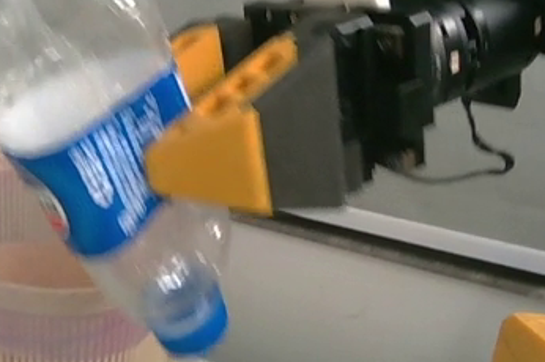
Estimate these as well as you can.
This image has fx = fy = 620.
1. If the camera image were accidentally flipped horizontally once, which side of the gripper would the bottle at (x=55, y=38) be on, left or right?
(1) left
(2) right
(2) right
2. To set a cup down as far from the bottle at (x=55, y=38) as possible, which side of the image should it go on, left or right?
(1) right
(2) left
(1) right
